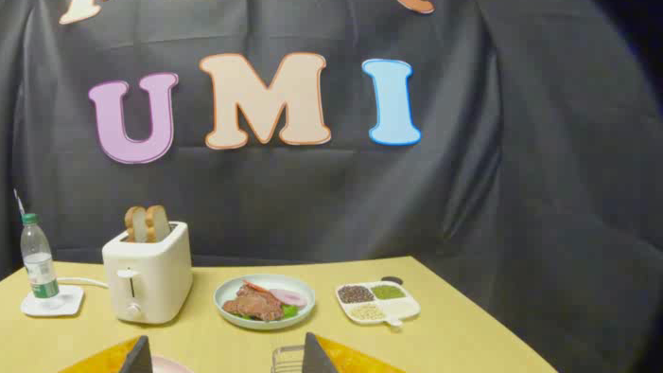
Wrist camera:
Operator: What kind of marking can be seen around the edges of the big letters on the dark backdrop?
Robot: The letters have a thin outline along their edges in a darker or contrasting shade.
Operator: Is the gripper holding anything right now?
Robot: No, the gripper doesn't appear to be holding anything.
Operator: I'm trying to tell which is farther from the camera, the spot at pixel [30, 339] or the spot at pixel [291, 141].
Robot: spot at pixel [291, 141]
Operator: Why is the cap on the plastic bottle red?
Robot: The bottle's cap isn't red; it's green.
